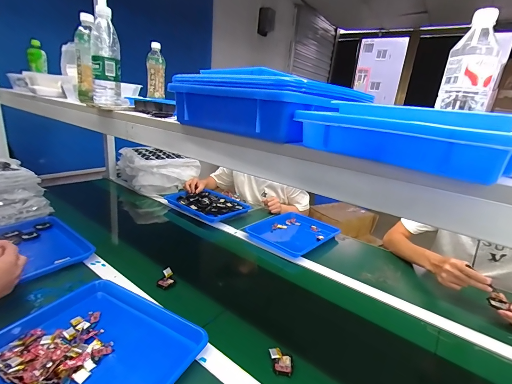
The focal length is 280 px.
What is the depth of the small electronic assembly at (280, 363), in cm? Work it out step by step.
Edges: (278, 347), (278, 374)
True size ~ 5.1 cm
Apparent size = 374 - 347 = 27 px
Depth = focal length * true size / apparent size = 280 * 5.1 / 27 = 52.9 cm
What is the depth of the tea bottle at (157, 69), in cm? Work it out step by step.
Edges: (155, 41), (155, 98)
True size ~ 20.4 cm
Apparent size = 98 - 41 = 57 px
Depth = focal length * true size / apparent size = 280 * 20.4 / 57 = 100.2 cm
